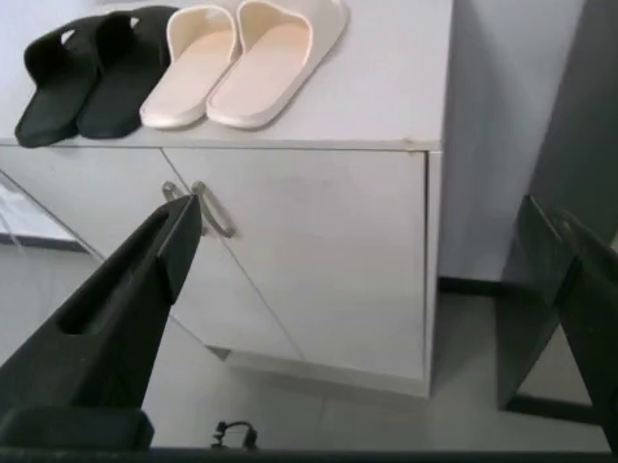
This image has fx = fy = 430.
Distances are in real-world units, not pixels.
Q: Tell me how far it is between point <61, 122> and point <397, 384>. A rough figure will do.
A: 0.88 meters.
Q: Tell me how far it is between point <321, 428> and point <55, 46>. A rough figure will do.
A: 0.92 meters.
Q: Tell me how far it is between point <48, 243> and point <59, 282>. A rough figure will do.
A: 0.15 meters.
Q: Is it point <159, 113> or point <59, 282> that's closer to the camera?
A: Point <159, 113>.
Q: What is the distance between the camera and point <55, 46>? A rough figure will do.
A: 0.54 meters.
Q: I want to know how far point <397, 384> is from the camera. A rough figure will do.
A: 1.03 meters.
